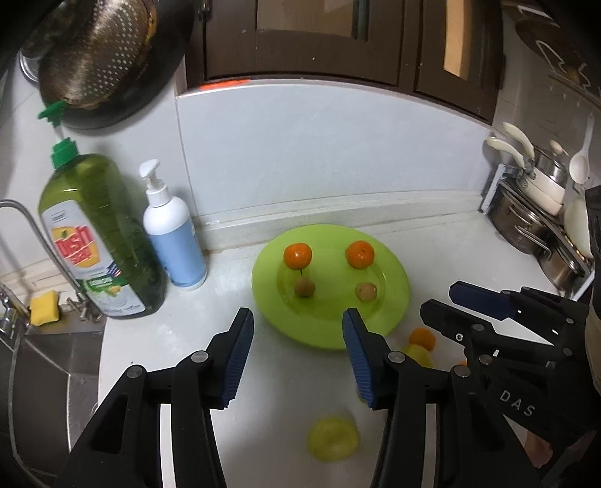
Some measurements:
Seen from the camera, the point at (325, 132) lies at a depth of 30.2 centimeters.
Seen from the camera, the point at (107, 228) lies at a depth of 17.8 centimeters.
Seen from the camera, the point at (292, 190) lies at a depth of 35.7 centimeters.
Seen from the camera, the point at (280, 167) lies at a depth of 32.4 centimeters.
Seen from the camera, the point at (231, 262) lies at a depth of 35.4 centimeters.
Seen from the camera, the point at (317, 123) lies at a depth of 28.9 centimeters.
